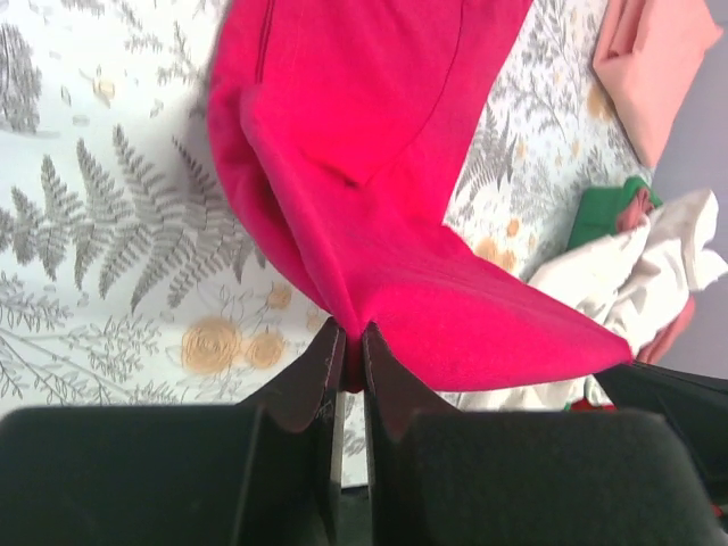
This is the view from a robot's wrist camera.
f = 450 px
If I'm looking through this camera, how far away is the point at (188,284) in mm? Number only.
273
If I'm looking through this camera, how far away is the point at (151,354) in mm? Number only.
268
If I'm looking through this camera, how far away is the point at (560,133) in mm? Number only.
502
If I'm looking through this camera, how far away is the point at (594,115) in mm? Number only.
542
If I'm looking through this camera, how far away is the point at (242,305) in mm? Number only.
299
